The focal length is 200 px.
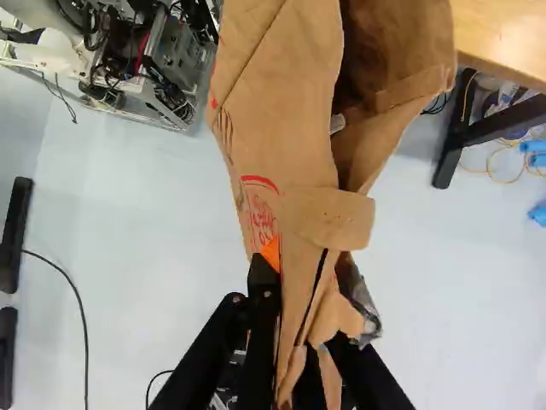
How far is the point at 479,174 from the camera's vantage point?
0.98 metres

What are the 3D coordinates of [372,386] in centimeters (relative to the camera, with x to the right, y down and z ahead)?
(3.7, 7.0, 8.2)

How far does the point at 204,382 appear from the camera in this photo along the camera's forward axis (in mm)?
88

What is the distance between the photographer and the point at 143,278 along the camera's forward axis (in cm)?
99.2

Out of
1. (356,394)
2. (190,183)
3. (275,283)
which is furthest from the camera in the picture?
(190,183)

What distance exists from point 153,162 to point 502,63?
46.00 inches

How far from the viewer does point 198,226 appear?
0.98 meters

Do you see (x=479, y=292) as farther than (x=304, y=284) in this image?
Yes

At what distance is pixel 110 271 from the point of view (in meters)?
0.99

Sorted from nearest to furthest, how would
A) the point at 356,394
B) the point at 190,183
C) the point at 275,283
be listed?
the point at 356,394
the point at 275,283
the point at 190,183

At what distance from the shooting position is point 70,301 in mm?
994

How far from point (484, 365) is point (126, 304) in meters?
1.84

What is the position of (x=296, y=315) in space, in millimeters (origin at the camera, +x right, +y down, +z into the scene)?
(9, 57, 114)

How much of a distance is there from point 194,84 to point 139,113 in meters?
0.30

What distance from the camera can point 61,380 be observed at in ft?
3.28

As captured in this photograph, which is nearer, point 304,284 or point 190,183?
point 304,284

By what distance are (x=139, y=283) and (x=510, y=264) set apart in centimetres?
185.4

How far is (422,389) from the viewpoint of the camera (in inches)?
39.41

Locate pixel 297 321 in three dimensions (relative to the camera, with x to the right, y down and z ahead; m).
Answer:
(0.009, 0.057, 0.107)

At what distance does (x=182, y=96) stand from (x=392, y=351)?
1.50m

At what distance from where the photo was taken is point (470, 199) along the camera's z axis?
38.52 inches

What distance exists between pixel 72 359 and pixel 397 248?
5.725 ft

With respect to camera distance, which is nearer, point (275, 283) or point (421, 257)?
point (275, 283)
